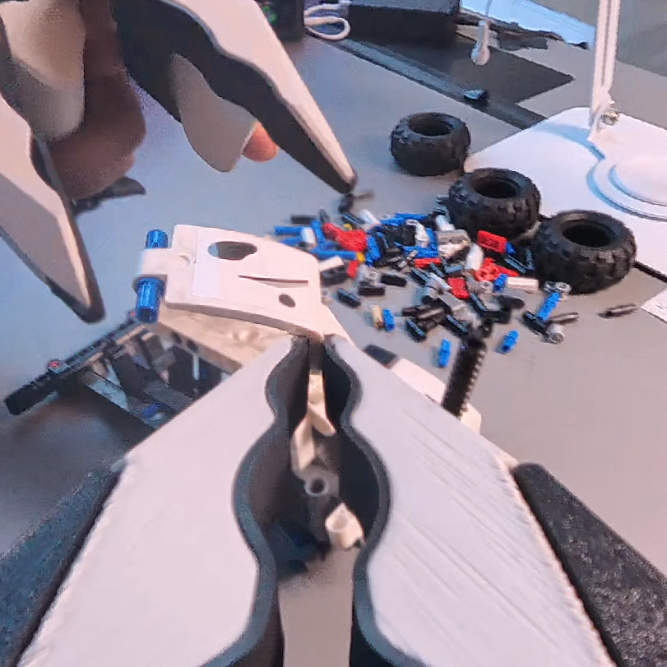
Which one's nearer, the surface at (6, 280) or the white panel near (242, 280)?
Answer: Going with the white panel near (242, 280).
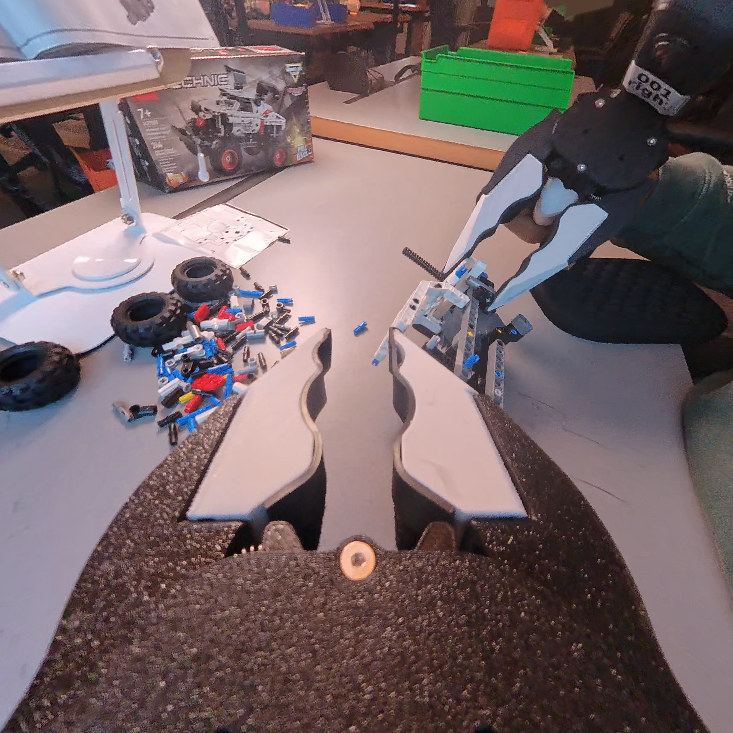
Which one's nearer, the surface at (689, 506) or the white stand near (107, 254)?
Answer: Going with the surface at (689, 506).
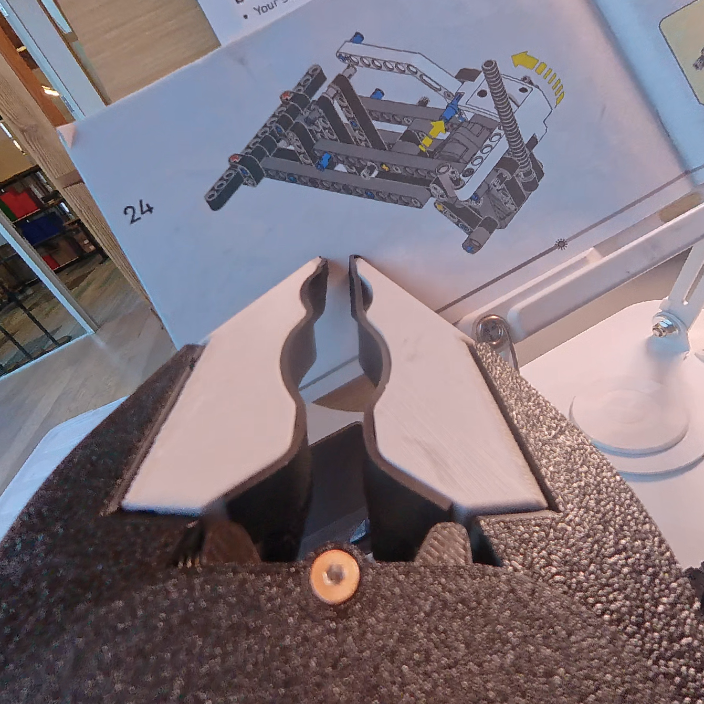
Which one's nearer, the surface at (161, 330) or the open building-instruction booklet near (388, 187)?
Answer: Going with the open building-instruction booklet near (388, 187).
